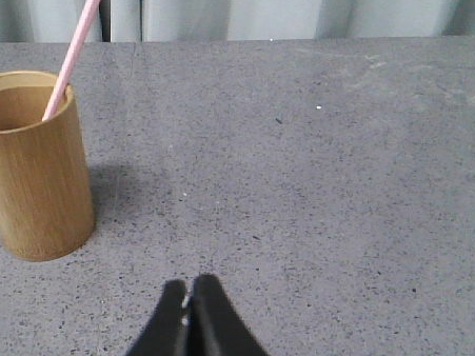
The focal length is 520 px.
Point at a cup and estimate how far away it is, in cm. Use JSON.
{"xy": [26, 160], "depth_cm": 34.5}
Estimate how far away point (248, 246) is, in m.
0.427
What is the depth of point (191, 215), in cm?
45.5
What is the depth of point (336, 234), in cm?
43.7
